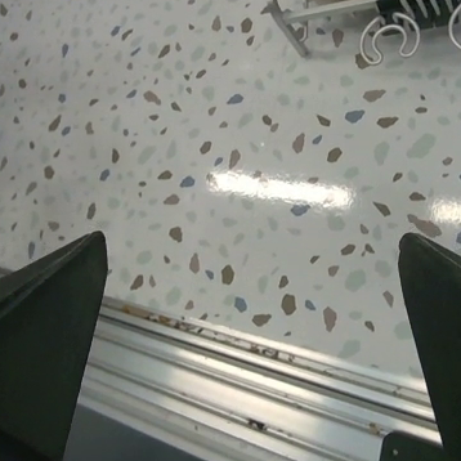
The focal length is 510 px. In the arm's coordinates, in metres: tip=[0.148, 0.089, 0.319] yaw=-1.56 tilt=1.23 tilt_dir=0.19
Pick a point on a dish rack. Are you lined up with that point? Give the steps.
Dish rack: at (447, 1)
Where the gripper would land if lowered straight down: (425, 309)
Error right in the image ≈ 0.052 m
Error up in the image ≈ 0.222 m
Image right, in the arm's axes = (cos(yaw), sin(yaw)) = (cos(-1.56), sin(-1.56)) = (0.011, -1.000)
Image up, in the arm's axes = (-sin(yaw), cos(yaw)) = (1.000, 0.011)
Move = error right * image right + error up * image up = 0.052 * (0.011, -1.000) + 0.222 * (1.000, 0.011) = (0.223, -0.050) m
Goal = tip + move = (0.148, 0.089) + (0.223, -0.050) = (0.371, 0.039) m
Distance to move = sqrt(0.223^2 + (-0.050)^2) = 0.229 m
Lined up (within 0.02 m)? 0.229 >= 0.02, so no
